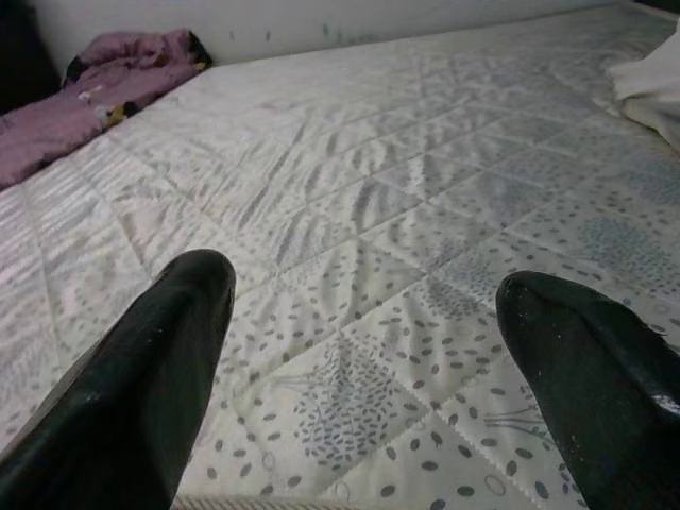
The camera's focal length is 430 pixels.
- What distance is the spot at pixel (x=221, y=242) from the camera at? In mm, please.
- 482 millimeters
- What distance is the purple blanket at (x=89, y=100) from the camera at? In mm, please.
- 1145 millimeters
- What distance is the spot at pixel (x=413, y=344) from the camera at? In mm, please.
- 318 millimeters
